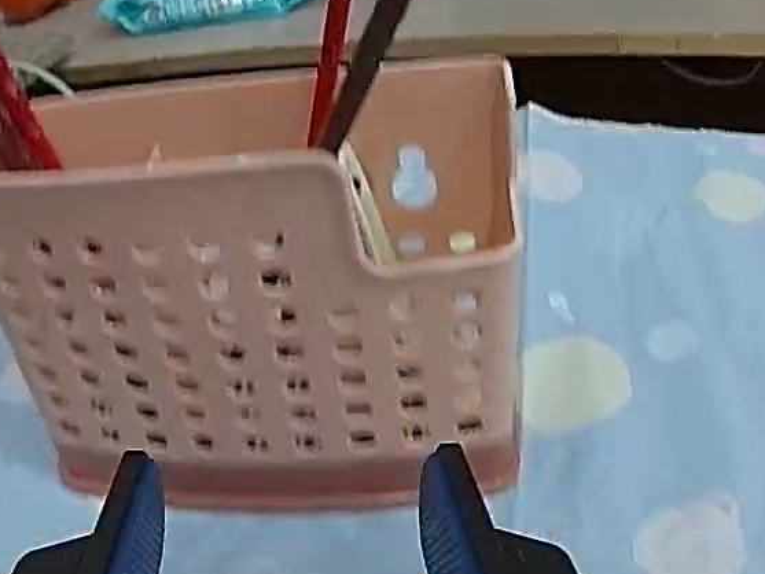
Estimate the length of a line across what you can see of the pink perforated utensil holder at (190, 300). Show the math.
Physical size ~ 15.8 cm
Edge pixels: (221, 78), (251, 507)
Size in pixels = sqrt((251 - 221)**2 + (507 - 78)**2) = 430 px
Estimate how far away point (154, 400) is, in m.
0.29
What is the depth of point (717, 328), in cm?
34.2
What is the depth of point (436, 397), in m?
0.28
